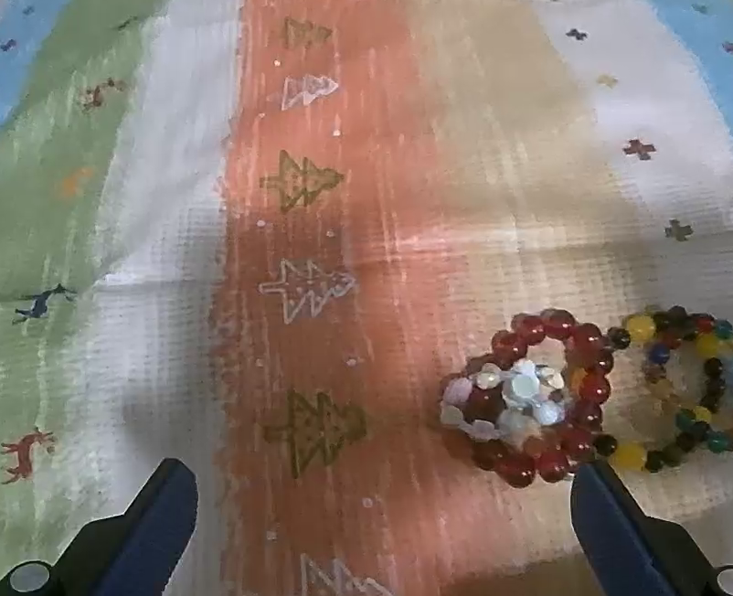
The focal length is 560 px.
How far away does the spot at pixel (x=388, y=388) sit from the point where this was shot, in inches?

~9.0 inches.

How far from the camera would you say the spot at pixel (x=167, y=292) is, in inches?

~10.0 inches.

What distance separates the spot at pixel (x=641, y=564) from the camera, in inches?

~3.0 inches.

If I'm looking through this camera, how far away is the spot at pixel (x=180, y=304), in inches?

~9.8 inches.

From the camera's point of view, how much farther is the spot at pixel (x=28, y=94) than the spot at pixel (x=170, y=227), in inches?

~3.0 inches.

